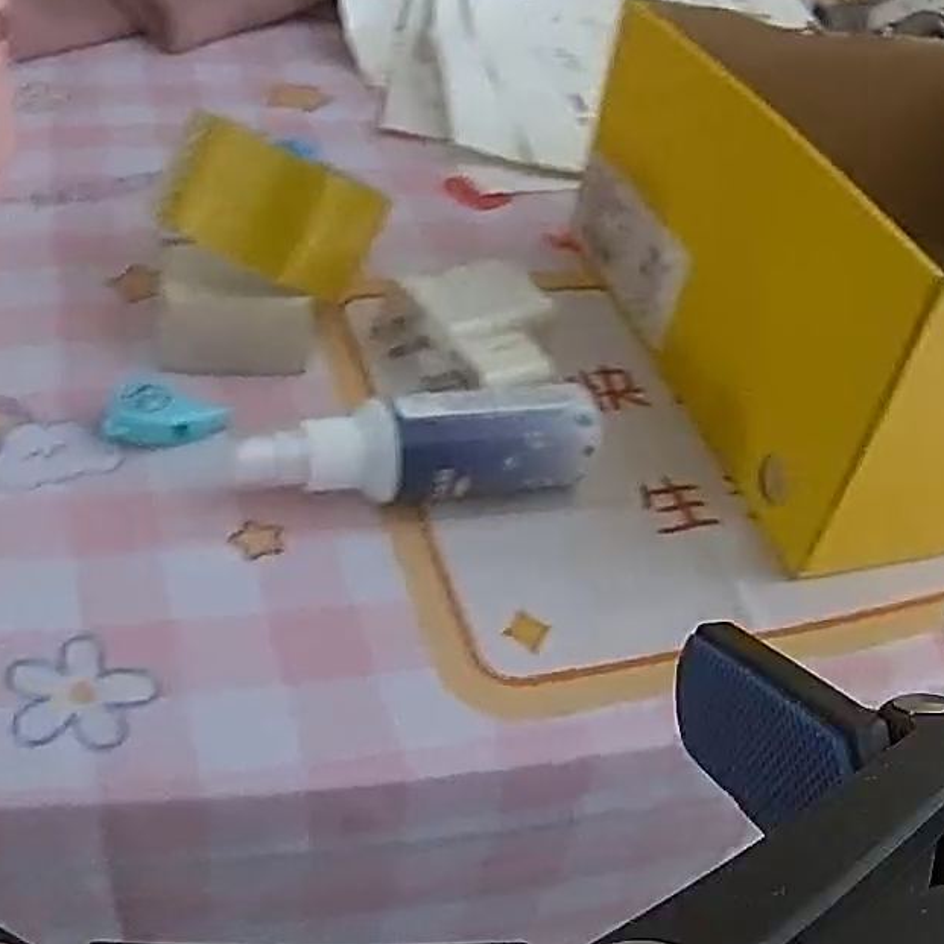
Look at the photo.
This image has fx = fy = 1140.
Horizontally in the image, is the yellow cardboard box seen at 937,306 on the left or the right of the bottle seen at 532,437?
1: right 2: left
1

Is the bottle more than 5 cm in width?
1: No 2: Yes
1

